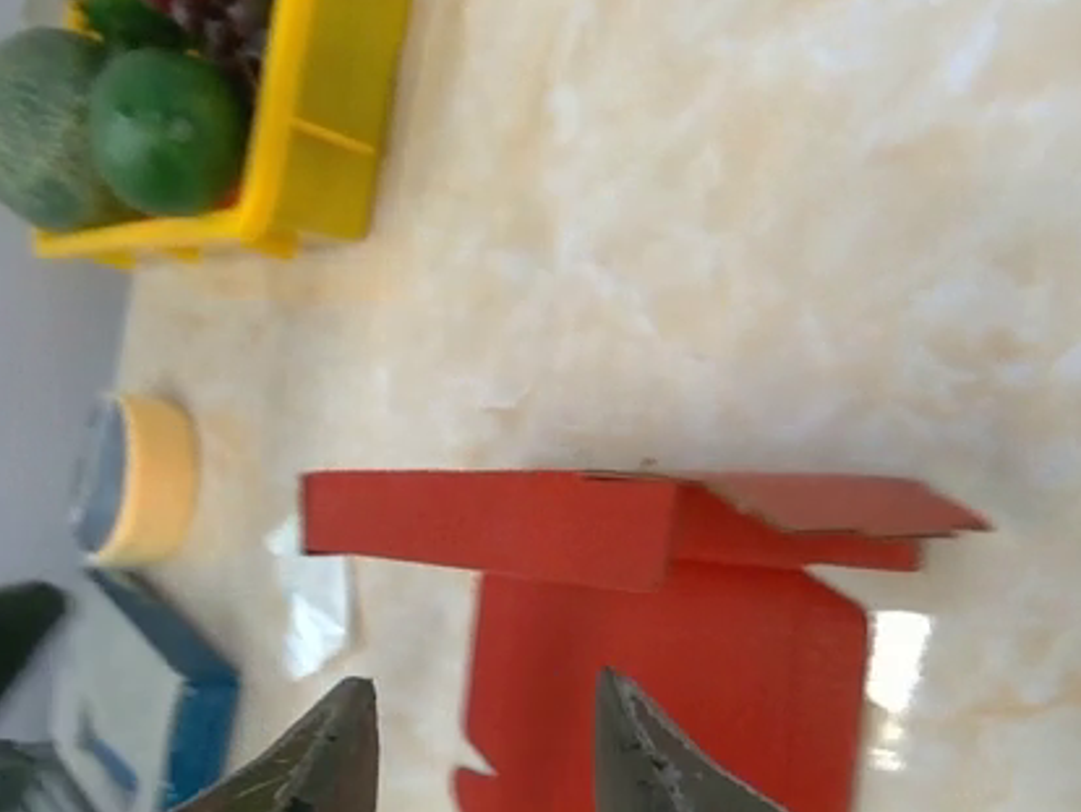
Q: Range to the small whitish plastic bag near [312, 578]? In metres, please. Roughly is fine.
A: 0.47
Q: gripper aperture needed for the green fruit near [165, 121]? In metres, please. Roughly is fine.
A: 0.06
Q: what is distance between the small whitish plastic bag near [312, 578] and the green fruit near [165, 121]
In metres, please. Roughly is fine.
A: 0.20
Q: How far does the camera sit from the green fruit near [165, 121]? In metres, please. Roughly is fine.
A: 0.40
